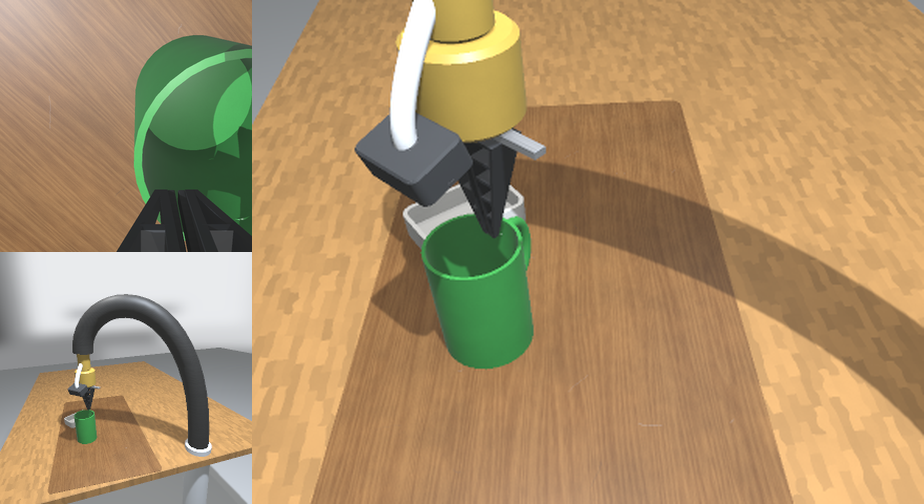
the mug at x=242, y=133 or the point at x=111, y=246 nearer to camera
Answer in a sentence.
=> The mug at x=242, y=133 is in front.
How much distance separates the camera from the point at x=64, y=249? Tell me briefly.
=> Close to 26.6cm.
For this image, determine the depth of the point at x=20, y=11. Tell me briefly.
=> Roughly 21.4cm.
